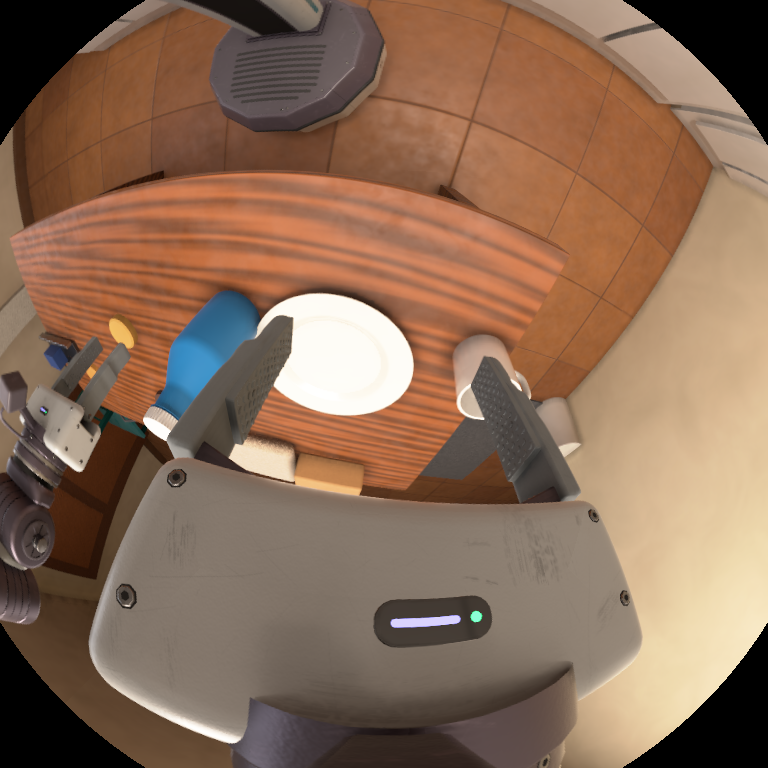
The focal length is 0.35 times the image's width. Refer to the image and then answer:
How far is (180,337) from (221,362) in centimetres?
6.5

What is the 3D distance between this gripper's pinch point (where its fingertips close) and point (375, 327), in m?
0.227

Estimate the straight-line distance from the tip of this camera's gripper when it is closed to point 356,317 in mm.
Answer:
224

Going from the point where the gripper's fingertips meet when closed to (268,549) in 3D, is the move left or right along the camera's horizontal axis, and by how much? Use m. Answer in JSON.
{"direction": "left", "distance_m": 0.020}

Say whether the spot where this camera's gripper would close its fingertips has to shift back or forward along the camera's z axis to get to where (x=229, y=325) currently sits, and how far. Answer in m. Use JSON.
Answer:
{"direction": "forward", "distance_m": 0.163}

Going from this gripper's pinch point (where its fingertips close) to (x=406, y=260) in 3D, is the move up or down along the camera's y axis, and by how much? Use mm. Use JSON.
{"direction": "up", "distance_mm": 132}

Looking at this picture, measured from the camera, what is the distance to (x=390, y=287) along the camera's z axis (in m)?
0.334

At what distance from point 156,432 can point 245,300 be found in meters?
0.217

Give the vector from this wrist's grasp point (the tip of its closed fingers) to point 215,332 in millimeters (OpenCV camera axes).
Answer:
(-211, -47, 143)

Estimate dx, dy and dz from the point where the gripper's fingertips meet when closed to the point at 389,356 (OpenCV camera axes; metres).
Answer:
(0.006, -0.024, 0.257)

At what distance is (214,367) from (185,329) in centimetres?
7.0

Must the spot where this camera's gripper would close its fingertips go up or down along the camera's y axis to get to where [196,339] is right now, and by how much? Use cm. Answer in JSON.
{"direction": "up", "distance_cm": 3.6}

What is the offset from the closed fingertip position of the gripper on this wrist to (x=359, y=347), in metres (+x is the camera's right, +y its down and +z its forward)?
(-0.039, -0.038, 0.262)

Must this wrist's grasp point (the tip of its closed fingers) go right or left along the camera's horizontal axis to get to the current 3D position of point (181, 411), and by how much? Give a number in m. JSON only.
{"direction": "left", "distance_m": 0.229}

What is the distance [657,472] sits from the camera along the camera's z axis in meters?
0.756

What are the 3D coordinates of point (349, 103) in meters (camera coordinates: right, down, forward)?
(-0.099, -0.803, 0.478)

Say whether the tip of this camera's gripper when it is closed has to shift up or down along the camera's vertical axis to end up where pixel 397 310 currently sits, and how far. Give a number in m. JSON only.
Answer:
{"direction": "up", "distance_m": 0.083}

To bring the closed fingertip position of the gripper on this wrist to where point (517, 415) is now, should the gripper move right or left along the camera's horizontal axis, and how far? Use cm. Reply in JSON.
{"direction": "right", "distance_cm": 5.4}

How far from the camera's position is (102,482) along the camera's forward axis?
67.96 inches

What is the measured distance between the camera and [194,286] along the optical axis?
13.24 inches
